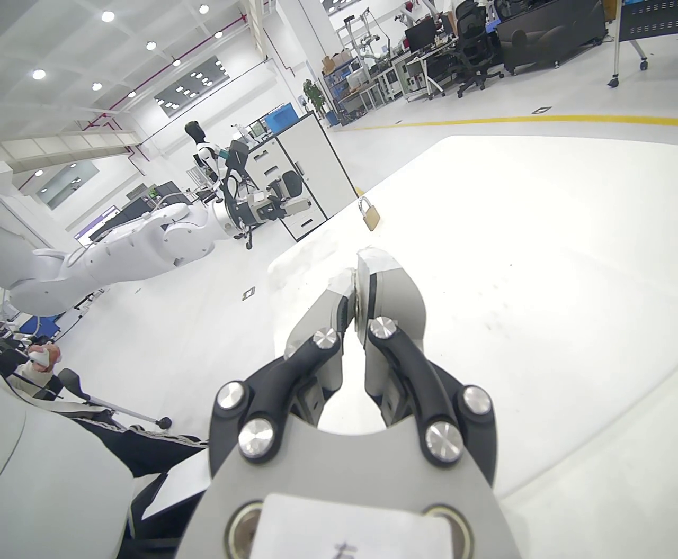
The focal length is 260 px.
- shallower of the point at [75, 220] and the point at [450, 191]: The point at [450, 191]
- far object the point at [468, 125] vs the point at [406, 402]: The point at [468, 125]
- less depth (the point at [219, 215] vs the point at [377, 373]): The point at [377, 373]
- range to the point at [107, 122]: 481.4 centimeters
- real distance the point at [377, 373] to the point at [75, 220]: 701.2 centimeters
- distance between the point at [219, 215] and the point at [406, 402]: 48.8 centimeters
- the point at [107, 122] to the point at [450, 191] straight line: 718.1 centimeters
